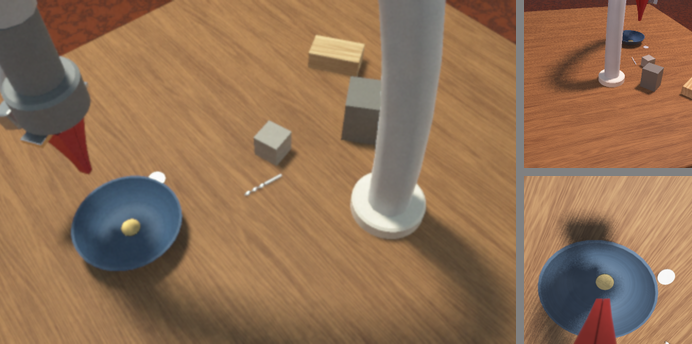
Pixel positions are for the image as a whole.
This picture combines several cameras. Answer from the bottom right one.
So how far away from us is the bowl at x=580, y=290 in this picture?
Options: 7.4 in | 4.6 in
7.4 in
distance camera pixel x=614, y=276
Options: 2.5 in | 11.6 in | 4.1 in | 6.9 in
6.9 in
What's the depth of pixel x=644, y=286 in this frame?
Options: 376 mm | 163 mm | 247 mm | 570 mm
163 mm
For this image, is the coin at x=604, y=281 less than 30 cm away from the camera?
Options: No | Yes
Yes
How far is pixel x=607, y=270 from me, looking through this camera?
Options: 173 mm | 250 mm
173 mm
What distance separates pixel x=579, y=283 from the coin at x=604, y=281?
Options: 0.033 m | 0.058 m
0.033 m
